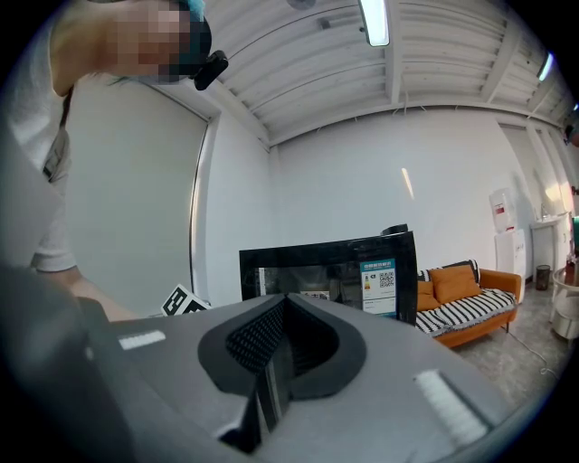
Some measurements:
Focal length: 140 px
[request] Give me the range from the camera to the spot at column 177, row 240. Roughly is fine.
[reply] 98 centimeters.
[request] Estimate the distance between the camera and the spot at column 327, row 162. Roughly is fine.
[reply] 170 centimeters.
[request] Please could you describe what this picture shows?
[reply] A wide-angle view from a gripper shows a white-walled room with a dark, glossy appliance-like object ahead bearing a label, an orange sofa on the right, and a person leaning in on the left.
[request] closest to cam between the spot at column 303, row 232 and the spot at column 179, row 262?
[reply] The spot at column 179, row 262.
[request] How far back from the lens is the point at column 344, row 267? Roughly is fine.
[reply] 27 centimeters.
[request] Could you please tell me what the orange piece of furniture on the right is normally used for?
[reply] It is a sofa, which is normally used for sitting or lounging on.
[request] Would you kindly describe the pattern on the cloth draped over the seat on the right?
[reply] The cloth has a black and white striped pattern.
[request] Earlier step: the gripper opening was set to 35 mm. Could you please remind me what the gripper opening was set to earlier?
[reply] 35 mm
